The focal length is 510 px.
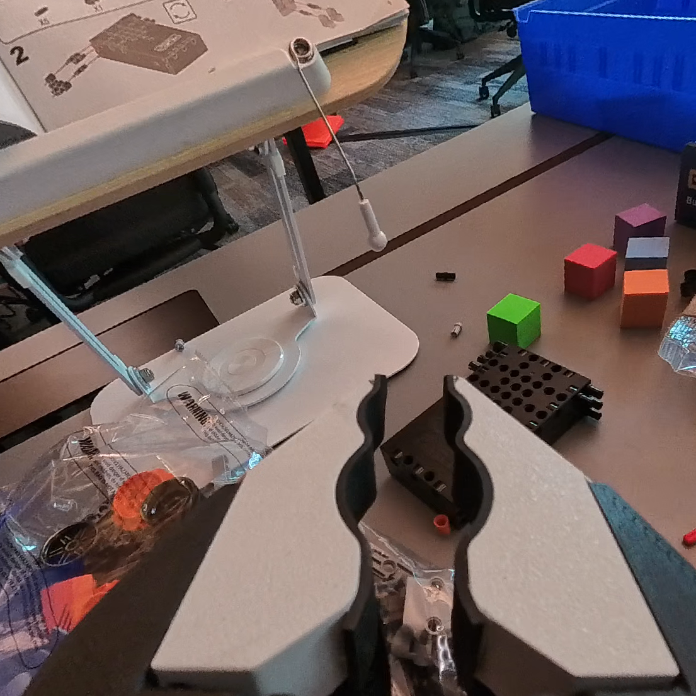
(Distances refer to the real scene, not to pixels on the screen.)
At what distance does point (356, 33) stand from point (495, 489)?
0.274 meters

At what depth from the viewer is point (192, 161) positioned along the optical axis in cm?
27.8

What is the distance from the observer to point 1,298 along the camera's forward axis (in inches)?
88.59

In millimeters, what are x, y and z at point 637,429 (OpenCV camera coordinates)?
(156, 45, 249)

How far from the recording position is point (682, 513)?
20.4 centimetres

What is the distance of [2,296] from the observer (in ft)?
7.385

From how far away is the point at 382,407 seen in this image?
0.423 feet

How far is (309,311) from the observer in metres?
0.426

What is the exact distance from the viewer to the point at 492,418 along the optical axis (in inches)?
4.27

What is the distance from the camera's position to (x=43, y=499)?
305mm

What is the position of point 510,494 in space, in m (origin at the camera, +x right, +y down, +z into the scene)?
(0.030, 0.027, 0.085)

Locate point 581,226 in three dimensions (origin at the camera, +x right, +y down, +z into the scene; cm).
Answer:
(19.7, -9.6, 42.2)

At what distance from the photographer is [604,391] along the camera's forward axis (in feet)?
0.820
